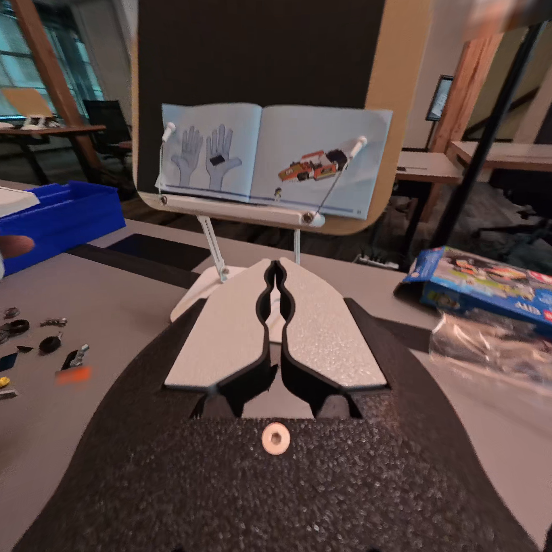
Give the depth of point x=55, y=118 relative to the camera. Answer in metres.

Estimated at 2.436 m.

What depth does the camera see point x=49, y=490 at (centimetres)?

About 20.1 cm.

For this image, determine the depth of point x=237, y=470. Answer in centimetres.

Point x=237, y=470 sits about 4.5 cm away.

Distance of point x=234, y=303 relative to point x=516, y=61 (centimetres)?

That's roughly 137.0 cm.

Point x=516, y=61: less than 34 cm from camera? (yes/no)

No.

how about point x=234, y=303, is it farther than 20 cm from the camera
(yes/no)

No.

